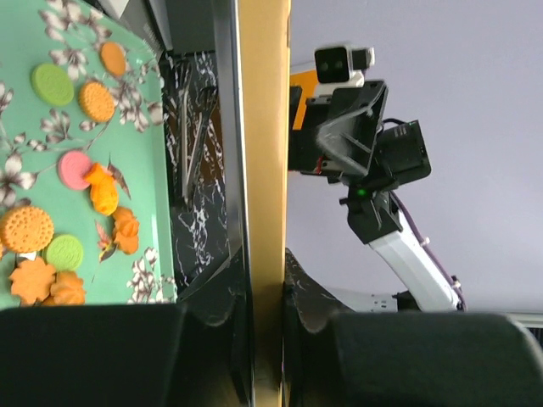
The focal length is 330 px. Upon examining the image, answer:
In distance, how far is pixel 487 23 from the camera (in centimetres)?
64.6

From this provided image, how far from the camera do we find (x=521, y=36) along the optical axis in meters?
0.638

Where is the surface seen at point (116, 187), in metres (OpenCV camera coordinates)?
(-0.209, -0.025, 0.442)

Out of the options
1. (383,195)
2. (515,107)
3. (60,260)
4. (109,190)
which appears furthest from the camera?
(515,107)

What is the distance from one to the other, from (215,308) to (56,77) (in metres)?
0.404

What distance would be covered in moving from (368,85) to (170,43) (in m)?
0.363

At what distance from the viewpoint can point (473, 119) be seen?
0.707 meters

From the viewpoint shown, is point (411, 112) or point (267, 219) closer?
point (267, 219)

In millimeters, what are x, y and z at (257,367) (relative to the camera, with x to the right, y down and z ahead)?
(-5, 51, 105)

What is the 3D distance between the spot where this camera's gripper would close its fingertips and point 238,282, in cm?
5.4

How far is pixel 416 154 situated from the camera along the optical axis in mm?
387

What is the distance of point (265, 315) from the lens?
9.8 centimetres

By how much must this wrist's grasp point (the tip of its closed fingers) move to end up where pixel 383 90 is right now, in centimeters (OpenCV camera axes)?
(11.3, -13.6, 18.1)

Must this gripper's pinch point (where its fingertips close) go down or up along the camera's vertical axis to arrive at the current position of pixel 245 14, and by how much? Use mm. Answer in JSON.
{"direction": "up", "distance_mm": 58}

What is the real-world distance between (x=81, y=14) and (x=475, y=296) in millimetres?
987

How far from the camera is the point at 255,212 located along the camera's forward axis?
0.085 m

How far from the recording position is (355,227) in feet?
1.485

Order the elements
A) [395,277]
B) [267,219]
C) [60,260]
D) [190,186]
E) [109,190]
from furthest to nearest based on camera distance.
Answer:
[395,277] > [190,186] > [109,190] > [60,260] > [267,219]

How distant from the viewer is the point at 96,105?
407mm

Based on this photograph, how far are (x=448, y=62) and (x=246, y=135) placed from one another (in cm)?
77.0

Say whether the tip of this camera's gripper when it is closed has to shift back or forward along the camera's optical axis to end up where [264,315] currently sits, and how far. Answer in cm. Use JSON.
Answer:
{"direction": "back", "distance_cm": 5.1}

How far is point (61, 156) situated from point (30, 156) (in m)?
0.034

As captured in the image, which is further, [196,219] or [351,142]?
[196,219]

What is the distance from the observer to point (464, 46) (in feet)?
2.192

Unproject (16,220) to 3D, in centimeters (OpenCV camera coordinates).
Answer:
(-24.4, 1.4, 31.1)

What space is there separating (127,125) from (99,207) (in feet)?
0.451
